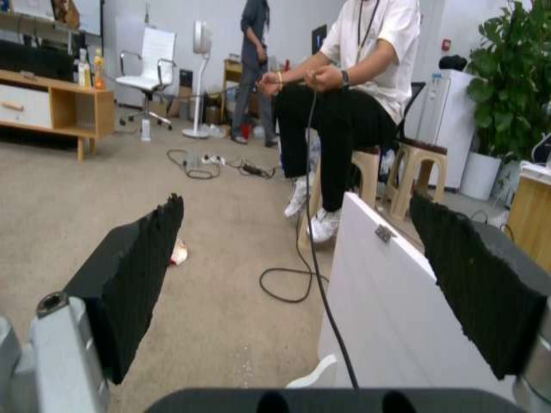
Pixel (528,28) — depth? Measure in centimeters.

around 306.4 cm

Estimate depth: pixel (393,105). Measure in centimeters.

around 132.6 cm

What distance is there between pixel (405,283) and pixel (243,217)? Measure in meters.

around 1.266 m

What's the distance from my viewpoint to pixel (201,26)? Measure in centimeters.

around 315.6 cm

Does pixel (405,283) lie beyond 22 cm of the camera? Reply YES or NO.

YES

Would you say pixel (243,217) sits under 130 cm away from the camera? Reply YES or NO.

NO

